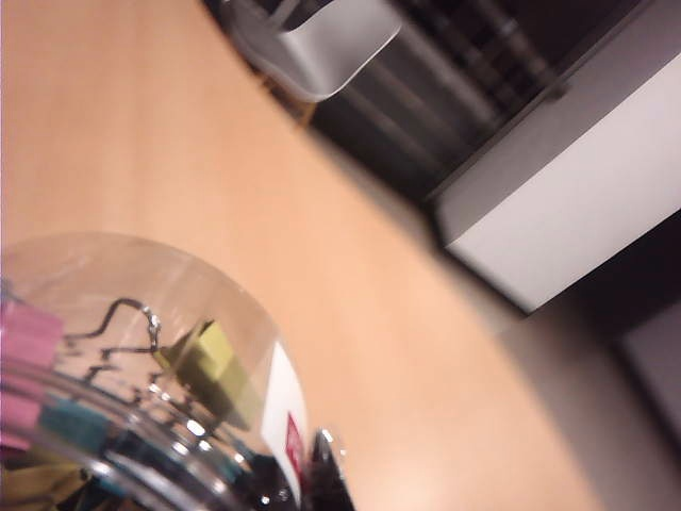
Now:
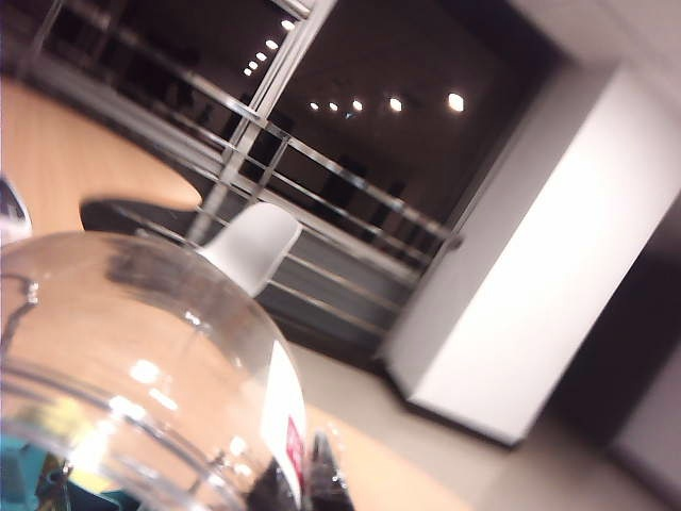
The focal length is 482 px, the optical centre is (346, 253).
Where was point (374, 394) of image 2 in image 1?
[416, 227]
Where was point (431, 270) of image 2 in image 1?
[518, 118]
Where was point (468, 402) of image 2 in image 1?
[504, 261]
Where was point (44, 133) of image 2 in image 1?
out of view
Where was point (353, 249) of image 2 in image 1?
[443, 71]
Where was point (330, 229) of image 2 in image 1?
[425, 40]
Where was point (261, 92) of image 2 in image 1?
out of view
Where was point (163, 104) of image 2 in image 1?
out of view
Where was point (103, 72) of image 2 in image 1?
out of view
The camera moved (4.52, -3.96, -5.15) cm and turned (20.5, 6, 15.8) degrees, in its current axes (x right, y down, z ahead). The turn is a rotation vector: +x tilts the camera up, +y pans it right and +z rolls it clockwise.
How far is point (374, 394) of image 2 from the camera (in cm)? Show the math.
Match in image 1: (416, 227)
Lens distortion: small
Corrected for the turn = (416, 227) rotated by (-20.5, -6, -15.8) degrees = (381, 389)
Disparity in x = 381 - 374 = 7 px, too small to triangulate
Depth: about 328.7 cm
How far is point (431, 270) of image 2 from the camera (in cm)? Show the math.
Match in image 1: (518, 118)
Lens distortion: small
Corrected for the turn = (518, 118) rotated by (-20.5, -6, -15.8) degrees = (440, 261)
Disparity in x = 440 - 431 = 9 px, too small to triangulate
Depth: about 353.9 cm
